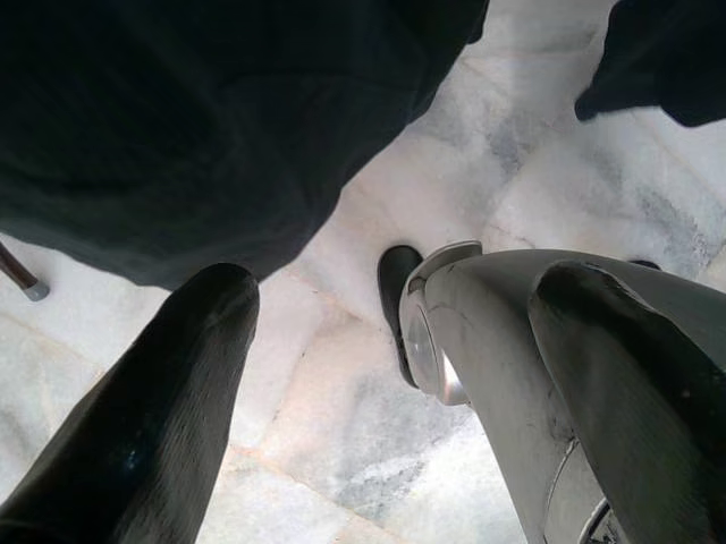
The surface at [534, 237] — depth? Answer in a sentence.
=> The range from the camera to the surface at [534, 237] is 61.6 centimeters.
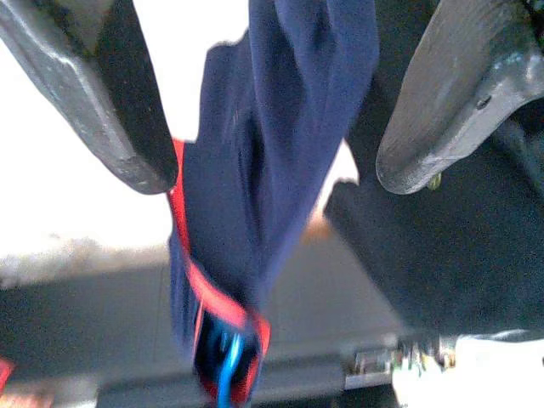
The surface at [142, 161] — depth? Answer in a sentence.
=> The range from the camera to the surface at [142, 161] is 7.7 centimeters.
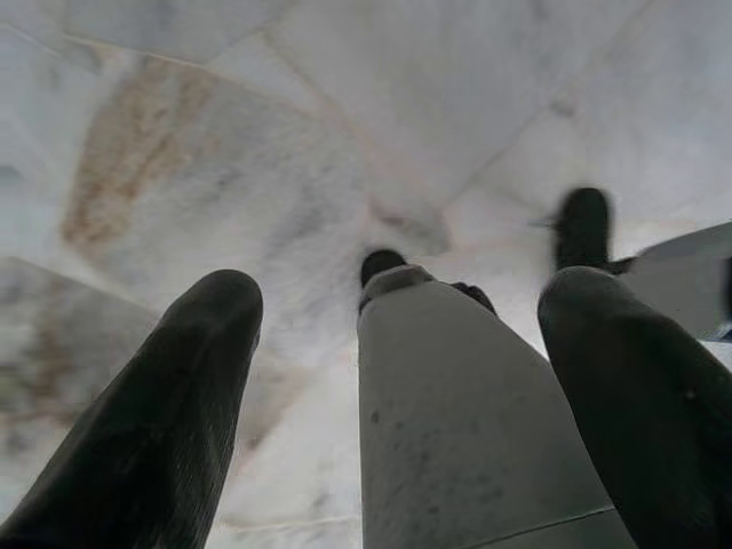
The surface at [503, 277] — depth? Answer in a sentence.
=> The range from the camera to the surface at [503, 277] is 60.4 centimeters.
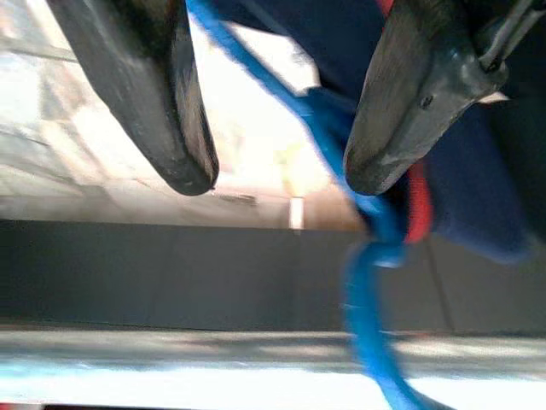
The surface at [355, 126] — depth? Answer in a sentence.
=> The range from the camera to the surface at [355, 126] is 9.6 centimeters.
